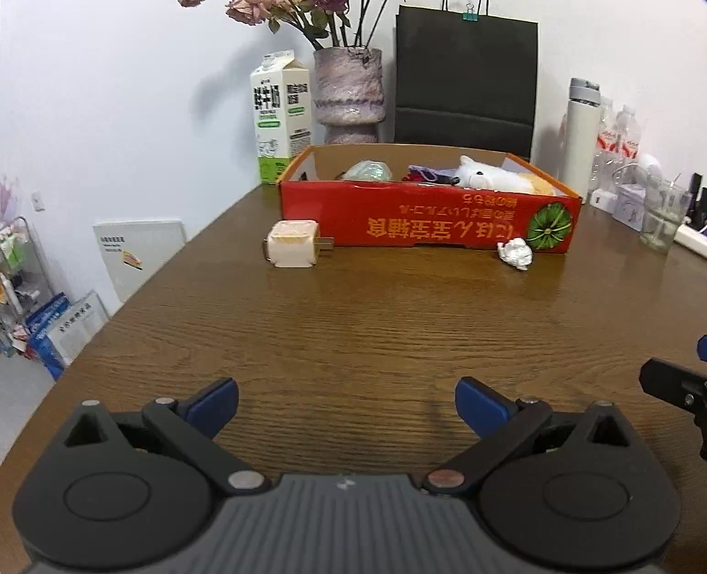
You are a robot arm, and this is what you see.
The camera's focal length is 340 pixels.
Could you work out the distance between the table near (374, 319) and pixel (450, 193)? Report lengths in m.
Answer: 0.147 meters
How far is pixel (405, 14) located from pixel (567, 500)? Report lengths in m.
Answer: 0.635 meters
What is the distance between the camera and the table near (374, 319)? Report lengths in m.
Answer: 0.251 meters
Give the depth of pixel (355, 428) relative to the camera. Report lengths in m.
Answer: 0.173 meters
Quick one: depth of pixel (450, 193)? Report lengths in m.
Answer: 0.306 meters
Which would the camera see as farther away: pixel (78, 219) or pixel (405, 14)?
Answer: Pixel (78, 219)
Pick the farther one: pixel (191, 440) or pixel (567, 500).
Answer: Pixel (191, 440)
